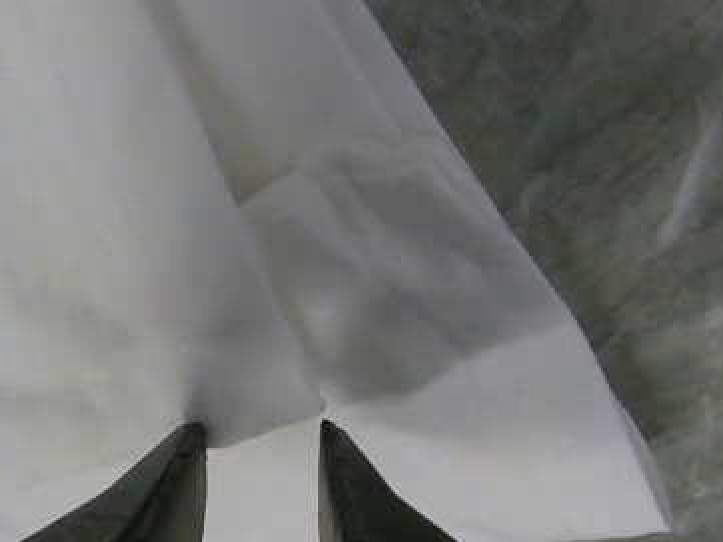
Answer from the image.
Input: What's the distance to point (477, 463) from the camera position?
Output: I'd say 166 mm.
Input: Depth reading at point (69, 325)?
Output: About 133 mm from the camera.
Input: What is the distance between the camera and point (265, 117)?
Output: Point (265, 117) sits about 114 mm away.
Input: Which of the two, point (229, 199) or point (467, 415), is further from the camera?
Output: That's point (467, 415).
